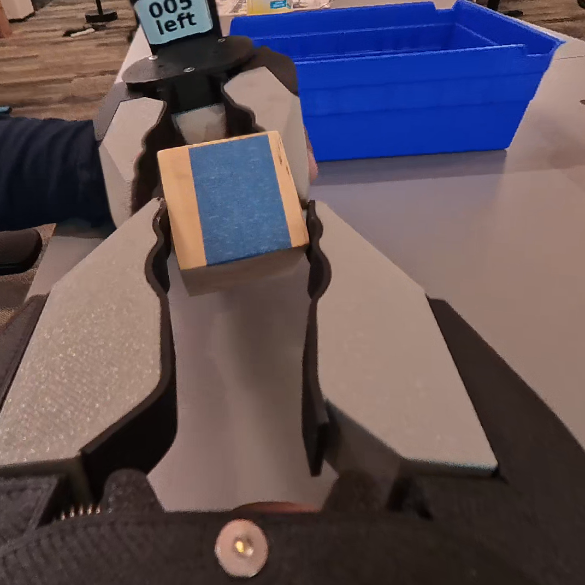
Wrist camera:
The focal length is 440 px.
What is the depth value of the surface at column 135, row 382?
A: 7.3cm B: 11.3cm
A
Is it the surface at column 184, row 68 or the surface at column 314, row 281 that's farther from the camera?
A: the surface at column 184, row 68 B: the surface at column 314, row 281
A
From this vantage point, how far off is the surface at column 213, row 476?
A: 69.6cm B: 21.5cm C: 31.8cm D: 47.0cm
B
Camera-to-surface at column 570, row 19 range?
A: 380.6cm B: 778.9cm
A
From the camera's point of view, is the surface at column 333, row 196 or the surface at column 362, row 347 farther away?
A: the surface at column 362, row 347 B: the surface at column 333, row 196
B
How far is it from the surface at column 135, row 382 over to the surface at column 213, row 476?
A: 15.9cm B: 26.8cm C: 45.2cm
A
